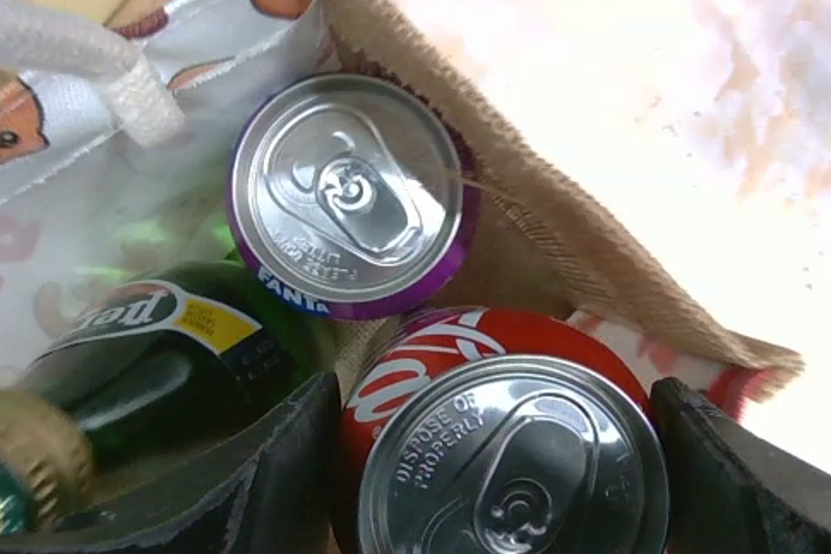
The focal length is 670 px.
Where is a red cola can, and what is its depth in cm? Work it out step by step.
Location: (499, 518)
Endpoints: (337, 473), (669, 502)
Size in pixels = sqrt((669 - 337)^2 + (502 - 473)^2) = 333 px
True size ≈ 5.9 cm
Depth = focal length * true size / size in pixels = 670 * 5.9 / 333 = 11.9 cm
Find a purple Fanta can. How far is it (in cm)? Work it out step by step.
Location: (350, 204)
Endpoints: (291, 86), (403, 310)
Size in pixels = sqrt((403 - 291)^2 + (310 - 86)^2) = 250 px
True size ≈ 5.9 cm
Depth = focal length * true size / size in pixels = 670 * 5.9 / 250 = 15.8 cm
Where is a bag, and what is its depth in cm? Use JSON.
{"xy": [84, 180], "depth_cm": 14.8}
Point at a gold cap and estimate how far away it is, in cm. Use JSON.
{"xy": [19, 427], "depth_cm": 9.0}
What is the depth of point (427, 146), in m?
0.160
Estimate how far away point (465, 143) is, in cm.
15.9
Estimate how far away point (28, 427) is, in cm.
9.1
